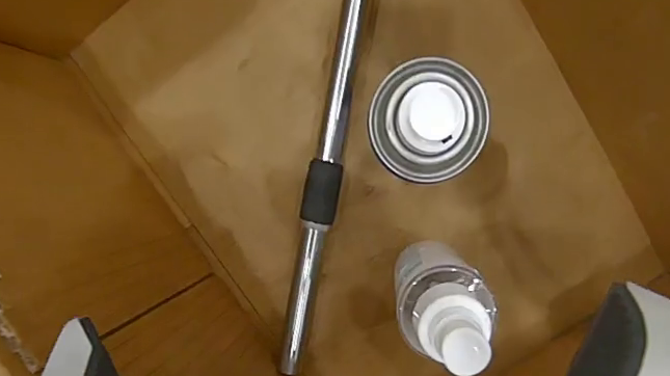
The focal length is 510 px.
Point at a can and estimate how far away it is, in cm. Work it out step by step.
Location: (429, 117)
Endpoints: (428, 56), (428, 183)
Span in the image = 183 - 56 = 127 px
Real span ~ 4.5 cm
Distance = focal length * real span / span in the image = 510 * 4.5 / 127 = 18.1 cm
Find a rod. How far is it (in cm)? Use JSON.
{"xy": [323, 182], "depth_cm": 26.9}
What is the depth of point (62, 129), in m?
0.23
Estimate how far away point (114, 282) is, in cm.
21.1
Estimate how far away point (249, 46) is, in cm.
26.6
